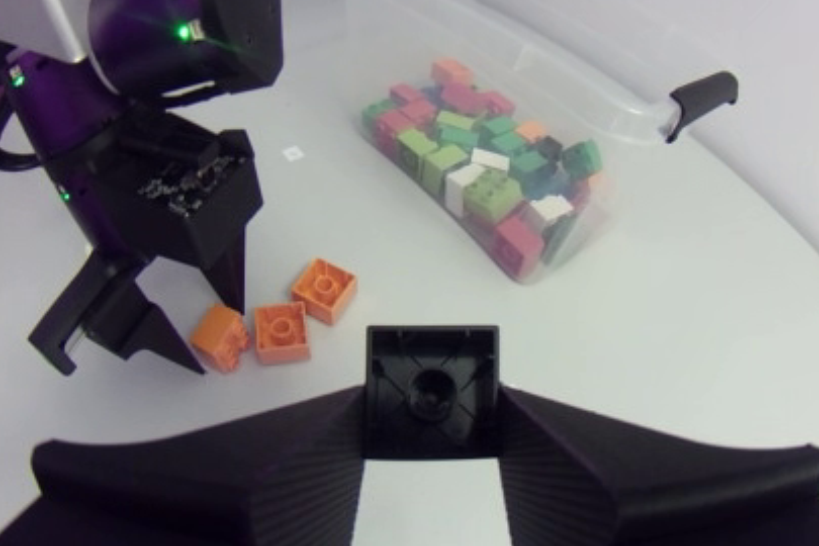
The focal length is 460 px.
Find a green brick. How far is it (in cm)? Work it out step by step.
Position in the image: (494, 197)
Edge pixels: (475, 179), (509, 214)
Apparent size = sqrt((509 - 475)**2 + (214 - 179)**2) = 49 px
True size ~ 3.4 cm
Distance from the camera = focal length * true size / apparent size = 460 * 3.4 / 49 = 31.9 cm
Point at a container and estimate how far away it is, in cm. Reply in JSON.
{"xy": [500, 49], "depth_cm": 21.2}
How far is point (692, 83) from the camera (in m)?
0.207
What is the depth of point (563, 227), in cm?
27.6
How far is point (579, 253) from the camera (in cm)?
36.9
